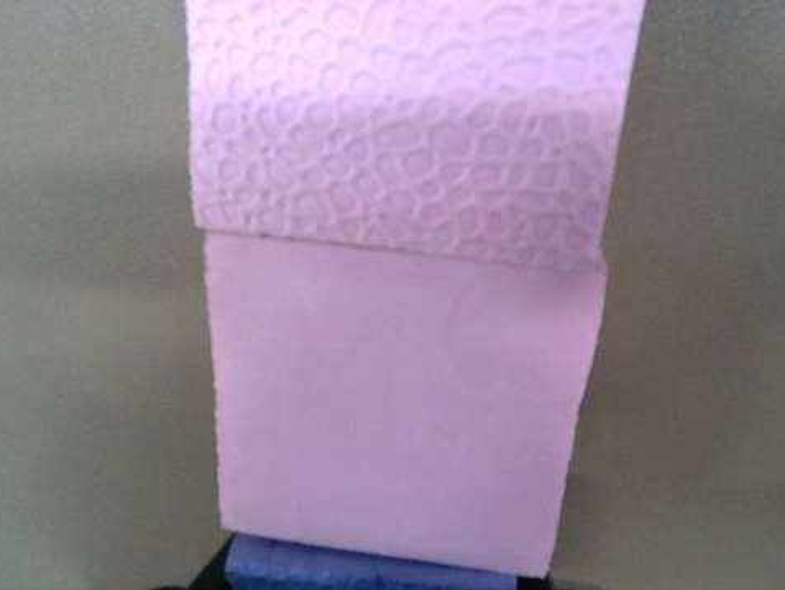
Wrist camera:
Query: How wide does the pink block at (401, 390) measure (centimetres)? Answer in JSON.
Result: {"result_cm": 6}
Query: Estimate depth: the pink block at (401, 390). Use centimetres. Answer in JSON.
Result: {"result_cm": 11}
